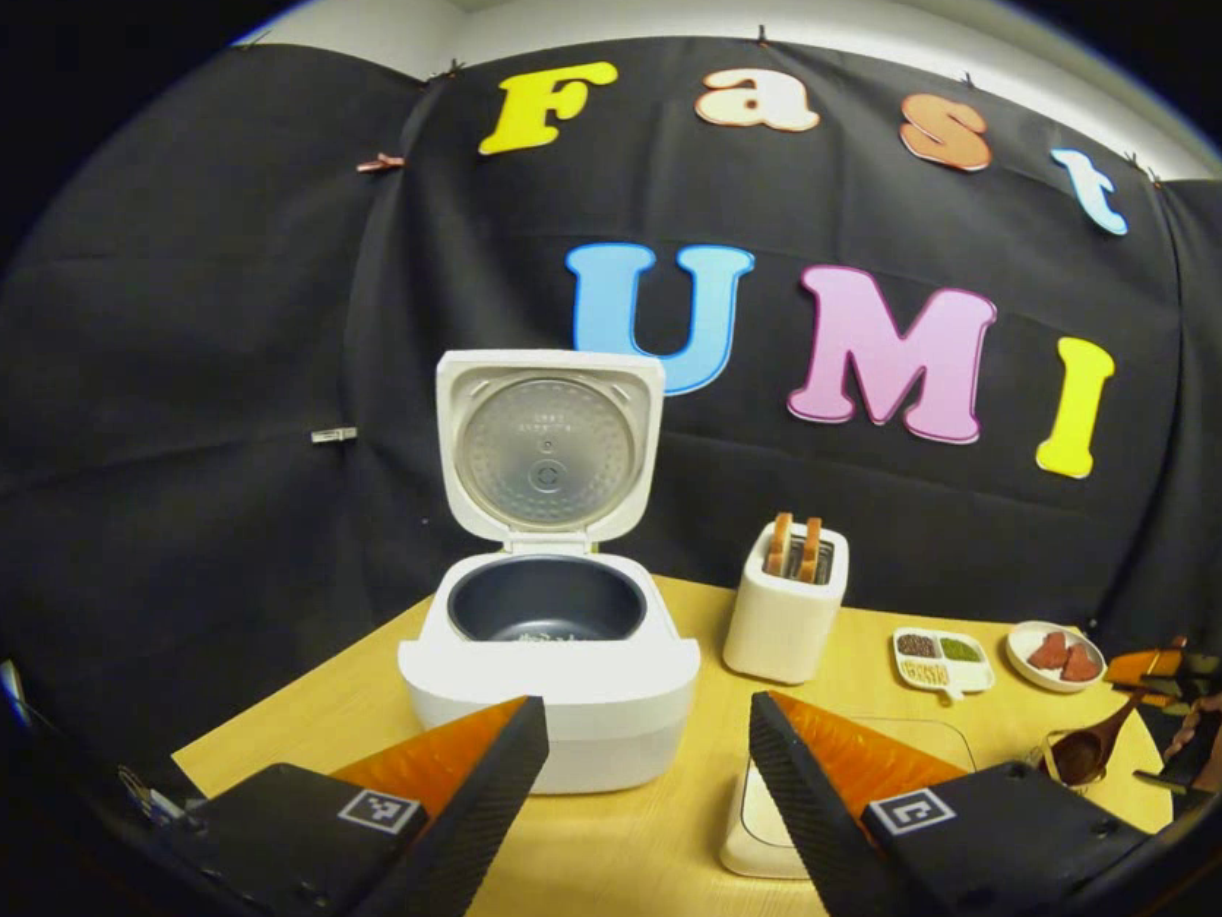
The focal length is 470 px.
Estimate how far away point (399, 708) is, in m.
0.423
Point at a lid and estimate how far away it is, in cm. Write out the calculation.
Location: (545, 410)
Edges: (442, 448), (655, 448)
Apparent size = 655 - 442 = 213 px
Physical size: about 23.7 cm
Distance = focal length * physical size / apparent size = 470 * 23.7 / 213 = 52.3 cm
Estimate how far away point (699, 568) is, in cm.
84.4
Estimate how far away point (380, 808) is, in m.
0.061
